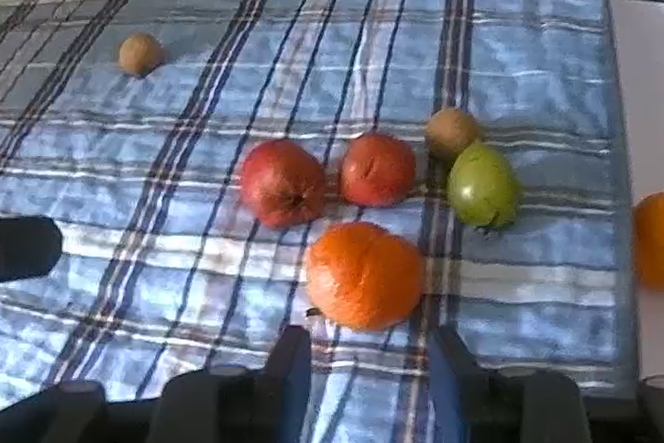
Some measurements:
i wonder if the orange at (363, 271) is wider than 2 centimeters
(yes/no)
yes
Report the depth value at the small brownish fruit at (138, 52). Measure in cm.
around 35.8 centimeters
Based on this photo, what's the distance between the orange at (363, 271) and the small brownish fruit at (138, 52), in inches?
around 8.3 inches
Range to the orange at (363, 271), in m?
around 0.217 meters
